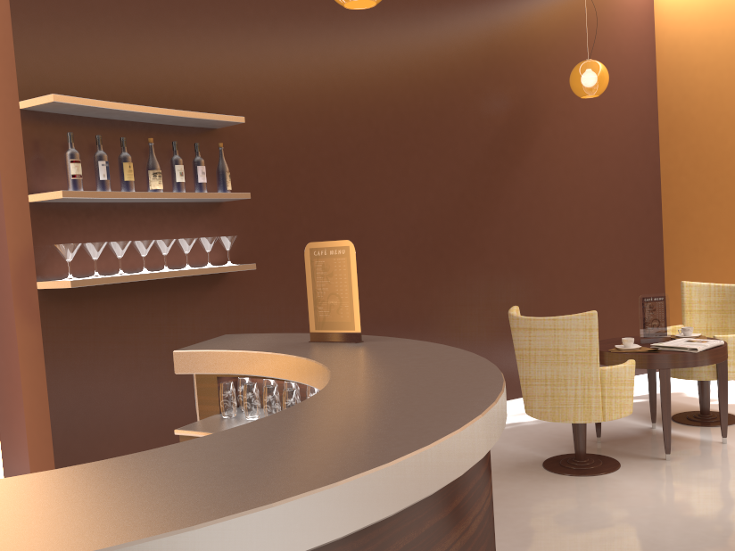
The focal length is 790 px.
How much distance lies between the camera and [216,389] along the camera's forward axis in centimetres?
332

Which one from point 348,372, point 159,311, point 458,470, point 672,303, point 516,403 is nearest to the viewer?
point 458,470

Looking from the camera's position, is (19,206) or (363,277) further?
(363,277)

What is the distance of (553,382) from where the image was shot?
4643 mm

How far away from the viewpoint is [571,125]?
6.82 metres

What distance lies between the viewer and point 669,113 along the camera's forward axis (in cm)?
714

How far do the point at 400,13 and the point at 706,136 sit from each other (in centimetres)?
290

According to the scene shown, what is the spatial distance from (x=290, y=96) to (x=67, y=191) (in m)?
1.95

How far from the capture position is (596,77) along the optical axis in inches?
238

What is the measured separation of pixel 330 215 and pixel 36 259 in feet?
7.05

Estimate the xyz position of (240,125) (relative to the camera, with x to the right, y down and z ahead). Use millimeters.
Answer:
(-796, -940, 4991)

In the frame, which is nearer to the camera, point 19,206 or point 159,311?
point 19,206

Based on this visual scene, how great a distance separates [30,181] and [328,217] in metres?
2.13

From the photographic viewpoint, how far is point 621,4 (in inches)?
278

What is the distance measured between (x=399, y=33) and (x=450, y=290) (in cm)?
198

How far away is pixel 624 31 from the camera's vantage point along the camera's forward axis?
23.2 feet

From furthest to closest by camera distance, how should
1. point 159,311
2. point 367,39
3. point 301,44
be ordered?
1. point 367,39
2. point 301,44
3. point 159,311

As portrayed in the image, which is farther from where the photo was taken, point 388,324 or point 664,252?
point 664,252

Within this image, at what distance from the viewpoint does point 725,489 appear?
14.2 feet

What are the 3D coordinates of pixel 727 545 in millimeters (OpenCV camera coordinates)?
(1657, 1242, 3591)

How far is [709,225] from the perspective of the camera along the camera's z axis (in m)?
6.83

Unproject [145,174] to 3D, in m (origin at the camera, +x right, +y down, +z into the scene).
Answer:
(-1.21, -0.55, 4.33)

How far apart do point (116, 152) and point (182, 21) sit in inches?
37.3
